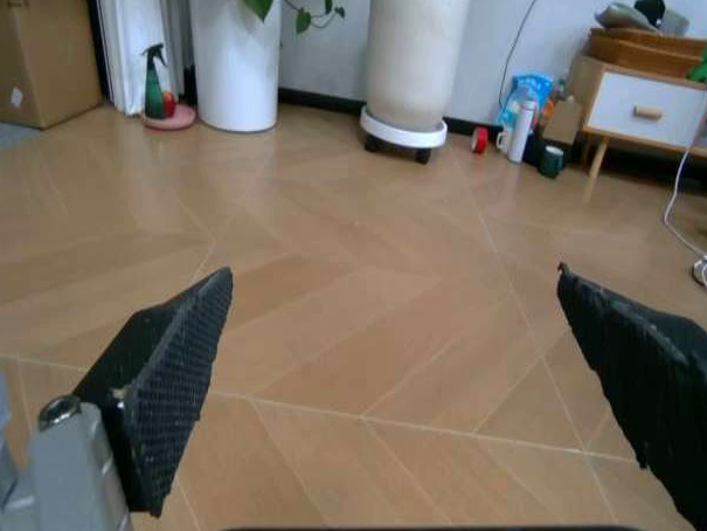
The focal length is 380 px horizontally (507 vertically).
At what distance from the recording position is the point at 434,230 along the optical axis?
1.247 m

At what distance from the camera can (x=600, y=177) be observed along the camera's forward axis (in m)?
1.898

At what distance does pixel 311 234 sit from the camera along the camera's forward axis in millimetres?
1124

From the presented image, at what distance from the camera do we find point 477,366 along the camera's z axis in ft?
2.688

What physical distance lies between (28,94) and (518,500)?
1.771 meters

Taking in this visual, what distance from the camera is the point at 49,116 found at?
1424mm

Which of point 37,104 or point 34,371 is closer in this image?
point 34,371

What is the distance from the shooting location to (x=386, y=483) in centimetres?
60.5

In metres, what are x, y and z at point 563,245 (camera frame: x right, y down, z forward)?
(0.731, -0.053, 1.307)

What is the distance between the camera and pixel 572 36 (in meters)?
1.936

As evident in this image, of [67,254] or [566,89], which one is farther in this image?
[566,89]

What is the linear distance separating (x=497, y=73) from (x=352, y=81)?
2.543 ft

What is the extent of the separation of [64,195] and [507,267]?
1.319m

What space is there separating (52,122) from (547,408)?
1793 millimetres

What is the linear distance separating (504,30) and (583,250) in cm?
109.0

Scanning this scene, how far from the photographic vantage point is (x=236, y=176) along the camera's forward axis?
135.6 centimetres

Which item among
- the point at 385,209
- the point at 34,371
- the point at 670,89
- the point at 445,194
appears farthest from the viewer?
the point at 670,89

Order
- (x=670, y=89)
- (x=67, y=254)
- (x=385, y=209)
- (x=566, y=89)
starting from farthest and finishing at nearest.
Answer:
(x=566, y=89) → (x=670, y=89) → (x=385, y=209) → (x=67, y=254)

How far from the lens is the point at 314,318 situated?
2.825 ft

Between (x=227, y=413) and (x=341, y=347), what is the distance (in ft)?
0.836

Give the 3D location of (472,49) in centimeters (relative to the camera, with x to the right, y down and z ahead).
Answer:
(62.6, -84.7, 198.8)

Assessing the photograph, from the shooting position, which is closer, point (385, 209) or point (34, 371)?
point (34, 371)

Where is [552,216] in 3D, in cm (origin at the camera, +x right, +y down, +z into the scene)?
(77.2, -14.1, 146.2)
